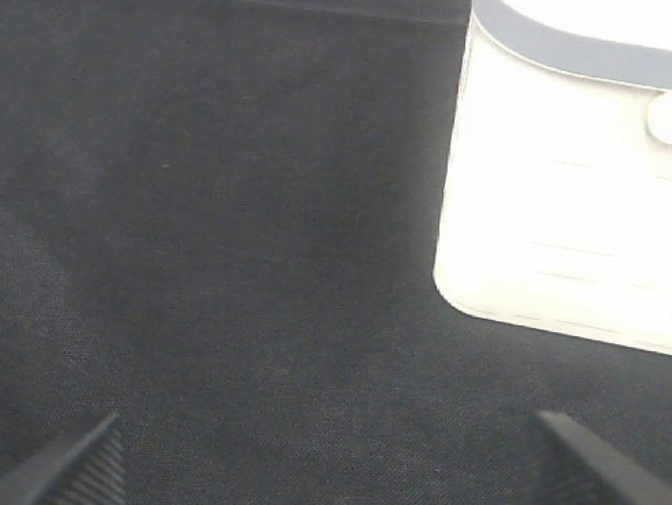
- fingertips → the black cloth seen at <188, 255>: 36.4 centimetres
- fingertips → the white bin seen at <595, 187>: 26.5 centimetres
